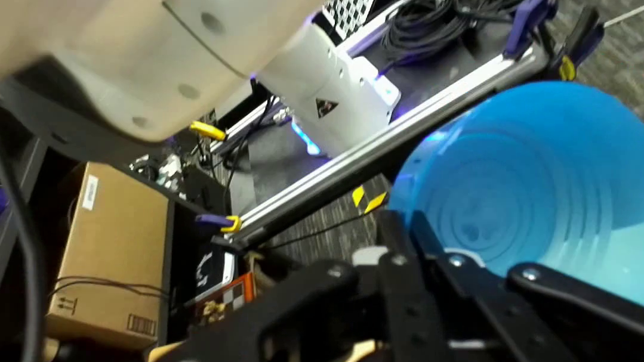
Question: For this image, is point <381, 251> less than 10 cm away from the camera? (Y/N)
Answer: N

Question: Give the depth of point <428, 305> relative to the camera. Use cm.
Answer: 9.7

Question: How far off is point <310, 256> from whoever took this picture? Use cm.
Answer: 193.5

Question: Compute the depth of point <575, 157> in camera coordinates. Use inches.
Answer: 7.6

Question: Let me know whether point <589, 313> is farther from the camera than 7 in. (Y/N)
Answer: N

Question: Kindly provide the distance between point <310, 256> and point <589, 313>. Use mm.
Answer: 1860

